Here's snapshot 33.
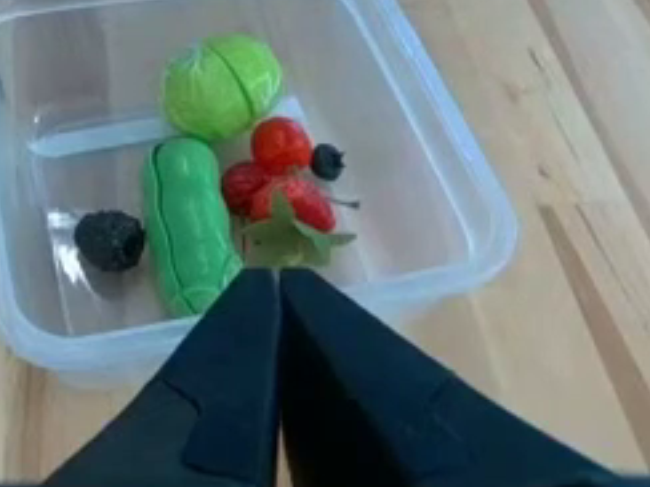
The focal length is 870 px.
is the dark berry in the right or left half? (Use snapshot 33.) left
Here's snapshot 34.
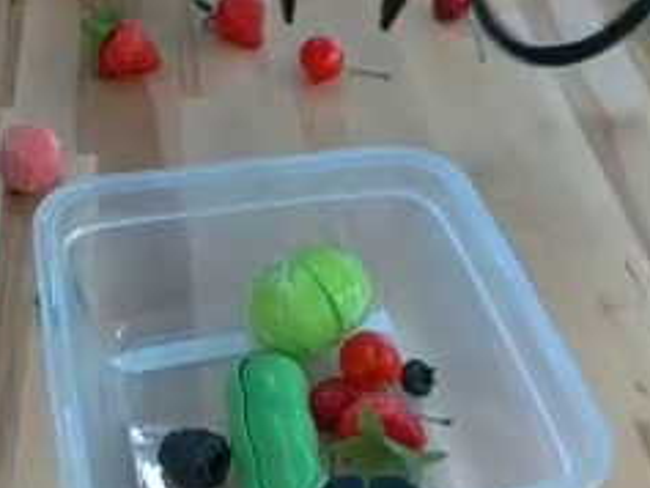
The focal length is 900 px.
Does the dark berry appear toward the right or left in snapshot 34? left
